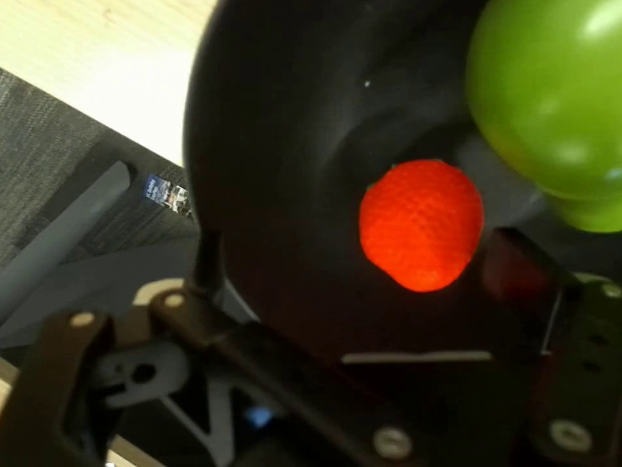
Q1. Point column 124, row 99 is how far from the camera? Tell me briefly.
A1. Point column 124, row 99 lies at roughly 0.19 m from the camera.

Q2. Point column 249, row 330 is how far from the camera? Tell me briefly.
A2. Point column 249, row 330 lies at roughly 0.10 m from the camera.

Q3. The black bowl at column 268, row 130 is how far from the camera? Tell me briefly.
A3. The black bowl at column 268, row 130 lies at roughly 0.16 m from the camera.

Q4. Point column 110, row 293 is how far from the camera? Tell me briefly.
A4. Point column 110, row 293 lies at roughly 1.17 m from the camera.

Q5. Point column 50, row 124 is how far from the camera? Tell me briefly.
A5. Point column 50, row 124 lies at roughly 1.22 m from the camera.

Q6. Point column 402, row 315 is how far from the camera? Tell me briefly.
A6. Point column 402, row 315 lies at roughly 0.19 m from the camera.

